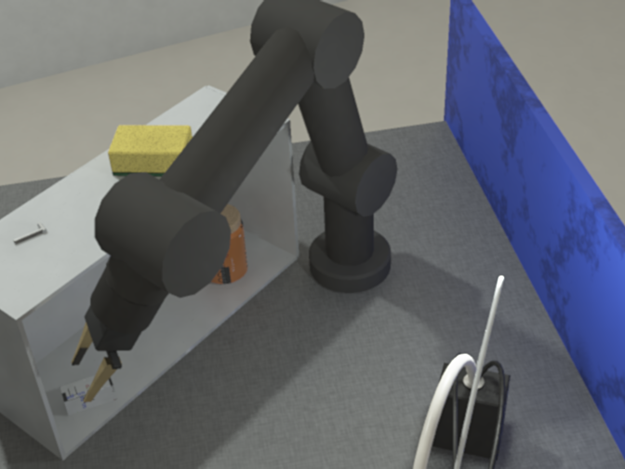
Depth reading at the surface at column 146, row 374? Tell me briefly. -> About 4.5 feet from the camera.
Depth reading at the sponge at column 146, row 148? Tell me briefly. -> About 4.2 feet from the camera.
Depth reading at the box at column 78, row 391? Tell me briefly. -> About 4.3 feet from the camera.
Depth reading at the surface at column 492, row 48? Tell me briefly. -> About 5.0 feet from the camera.
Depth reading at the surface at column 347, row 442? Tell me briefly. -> About 4.2 feet from the camera.
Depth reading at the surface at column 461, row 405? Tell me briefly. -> About 3.9 feet from the camera.
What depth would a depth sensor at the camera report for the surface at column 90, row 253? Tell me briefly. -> Around 3.9 feet.
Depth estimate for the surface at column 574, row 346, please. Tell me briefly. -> 4.5 feet, roughly.
